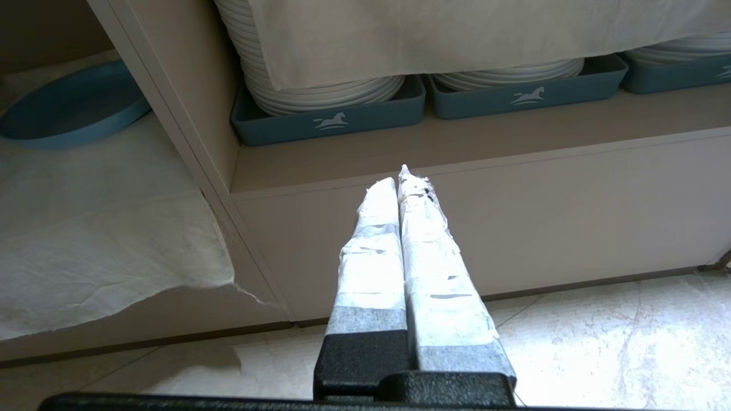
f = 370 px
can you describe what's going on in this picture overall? a gripper with two fingers wrapped in white and grey tape points toward a beige shelf unit. stacks of pale, round plate-like items sit in blue trays on the shelf, partly covered by a cream cloth. there's a pale floor below, and a round blue dish on another cloth over to the left.
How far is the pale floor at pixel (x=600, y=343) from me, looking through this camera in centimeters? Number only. 60.8
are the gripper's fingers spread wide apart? no, they're close together
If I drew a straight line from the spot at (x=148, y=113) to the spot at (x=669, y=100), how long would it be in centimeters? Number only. 62.0
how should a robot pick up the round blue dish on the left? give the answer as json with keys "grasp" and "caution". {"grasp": "pinch the raised rim from the side and lift slowly, keeping it level", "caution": "don't catch the cloth underneath or bump the shelf's divider"}
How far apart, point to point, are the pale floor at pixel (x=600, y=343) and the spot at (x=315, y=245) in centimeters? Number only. 50.0
